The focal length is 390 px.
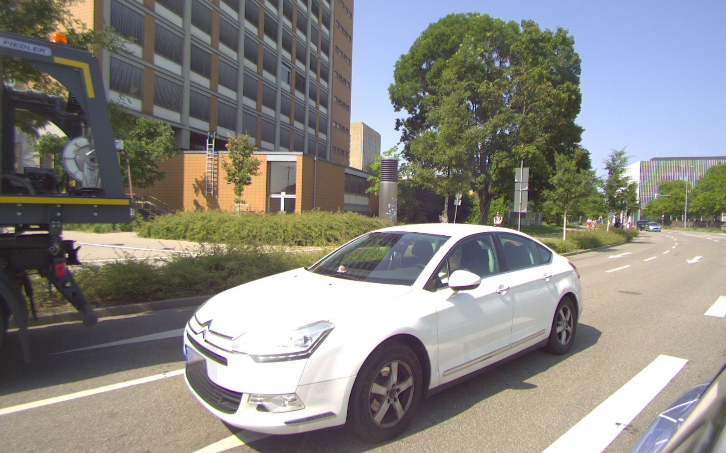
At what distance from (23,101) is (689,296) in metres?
11.9

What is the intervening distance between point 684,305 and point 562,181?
14856 millimetres

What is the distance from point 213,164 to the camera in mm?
26207

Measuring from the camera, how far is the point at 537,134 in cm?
3019

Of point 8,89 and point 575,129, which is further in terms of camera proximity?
point 575,129

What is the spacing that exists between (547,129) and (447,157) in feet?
76.1

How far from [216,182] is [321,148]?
3015 centimetres

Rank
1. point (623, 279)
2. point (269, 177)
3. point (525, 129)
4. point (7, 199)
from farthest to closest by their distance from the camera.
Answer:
point (525, 129) > point (269, 177) > point (623, 279) > point (7, 199)

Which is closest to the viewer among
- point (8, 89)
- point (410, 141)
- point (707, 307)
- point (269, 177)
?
point (8, 89)

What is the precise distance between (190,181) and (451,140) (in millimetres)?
20140

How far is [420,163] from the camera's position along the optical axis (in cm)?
1304

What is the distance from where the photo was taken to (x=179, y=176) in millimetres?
26886

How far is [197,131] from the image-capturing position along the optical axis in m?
32.0

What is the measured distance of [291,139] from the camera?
4672 cm

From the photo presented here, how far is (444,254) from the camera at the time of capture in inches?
132

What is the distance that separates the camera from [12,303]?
476 cm

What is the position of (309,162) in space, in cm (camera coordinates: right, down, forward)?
(-352, -406, 2552)

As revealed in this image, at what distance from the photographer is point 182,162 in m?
26.8

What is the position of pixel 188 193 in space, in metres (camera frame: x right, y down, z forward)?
(-12.04, -2.20, 26.75)

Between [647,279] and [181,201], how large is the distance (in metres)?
26.1

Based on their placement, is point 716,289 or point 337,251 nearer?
point 337,251

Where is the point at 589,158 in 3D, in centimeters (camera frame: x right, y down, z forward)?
(1886, -543, 3306)

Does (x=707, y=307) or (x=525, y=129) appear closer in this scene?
(x=707, y=307)
